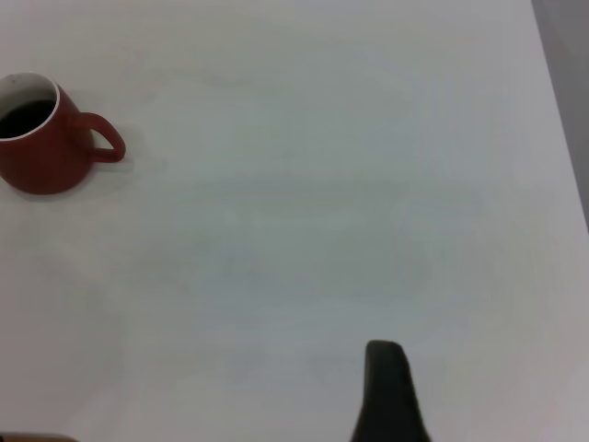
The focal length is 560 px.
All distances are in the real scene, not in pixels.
The vector from point [40, 343] to point [546, 28] has a length of 70.1 cm.
Of point [290, 163] and point [524, 316], the camera is farther from point [290, 163].
The camera sees point [272, 98] at a depth of 61.1 cm.
Between point [546, 28] and point [132, 414], the one that comes first in depth is point [132, 414].
The distance between the camera and point [571, 316] comes out to 49.0 cm.
